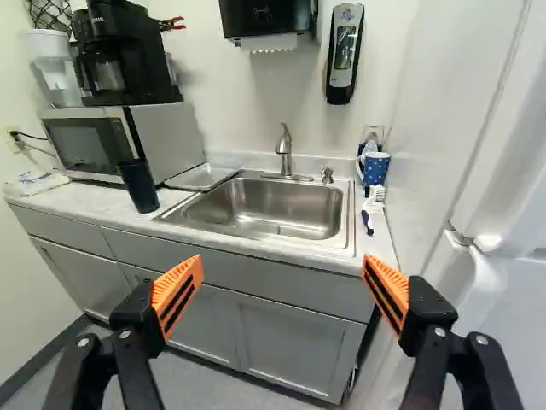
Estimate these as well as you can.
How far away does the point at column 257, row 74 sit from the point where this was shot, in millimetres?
863
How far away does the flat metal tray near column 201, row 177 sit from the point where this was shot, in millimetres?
949
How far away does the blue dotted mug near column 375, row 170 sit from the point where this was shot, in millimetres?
734
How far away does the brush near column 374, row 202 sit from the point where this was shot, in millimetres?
697
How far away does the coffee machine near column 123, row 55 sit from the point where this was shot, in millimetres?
701
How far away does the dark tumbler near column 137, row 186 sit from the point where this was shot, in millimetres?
616
